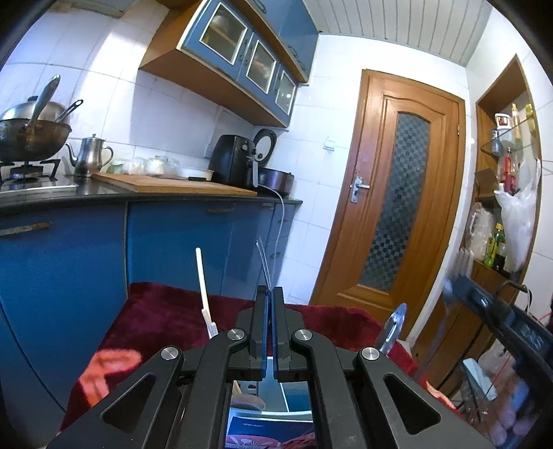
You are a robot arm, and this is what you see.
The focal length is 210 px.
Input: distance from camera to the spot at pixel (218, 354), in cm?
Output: Approximately 6.5 centimeters.
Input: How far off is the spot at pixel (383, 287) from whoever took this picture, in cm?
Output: Approximately 136.0 centimeters.
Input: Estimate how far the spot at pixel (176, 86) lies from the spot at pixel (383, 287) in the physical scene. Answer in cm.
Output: Approximately 182.7 centimeters.
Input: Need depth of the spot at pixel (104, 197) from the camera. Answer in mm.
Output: Approximately 338 millimeters.
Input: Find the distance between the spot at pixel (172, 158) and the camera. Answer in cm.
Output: Approximately 102.6 centimeters.
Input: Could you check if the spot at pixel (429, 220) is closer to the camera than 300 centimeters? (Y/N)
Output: Y.
